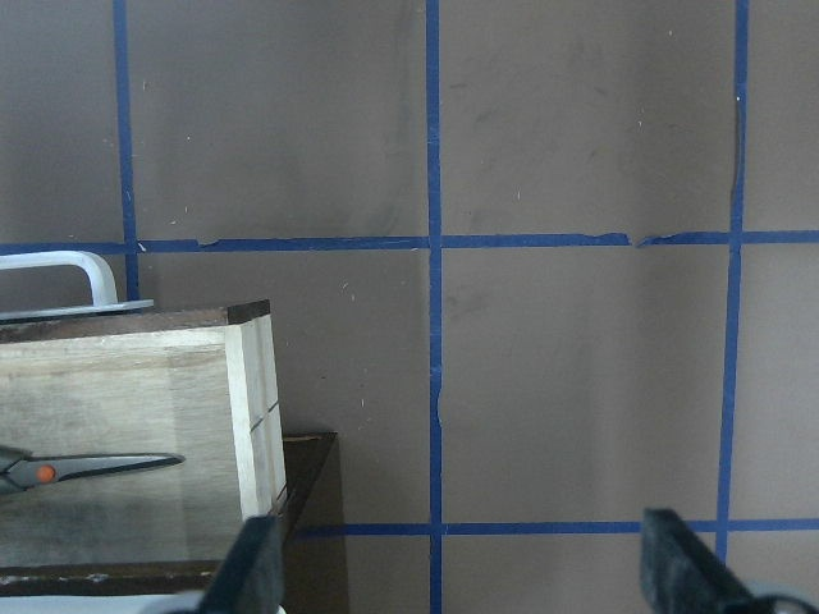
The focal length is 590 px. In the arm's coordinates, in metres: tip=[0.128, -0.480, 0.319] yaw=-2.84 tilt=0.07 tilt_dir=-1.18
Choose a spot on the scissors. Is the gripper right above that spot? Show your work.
Scissors: pixel (23, 472)
Where the gripper would land: (433, 365)
Error right in the image ≈ -0.250 m
Error up in the image ≈ -0.043 m
Image right, in the arm's axes = (cos(yaw), sin(yaw)) = (cos(-2.84), sin(-2.84)) = (-0.955, -0.297)
Image up, in the arm's axes = (-sin(yaw), cos(yaw)) = (0.297, -0.955)
Move = error right × image right + error up × image up = -0.250 × (-0.955, -0.297) + (-0.043) × (0.297, -0.955) = (0.226, 0.115) m
Target = tip + move = (0.128, -0.480) + (0.226, 0.115) = (0.354, -0.365) m
Distance to move = √(0.226² + 0.115²) = 0.254 m
Lined up (within 0.02 m)? 0.254 ≥ 0.02, so no
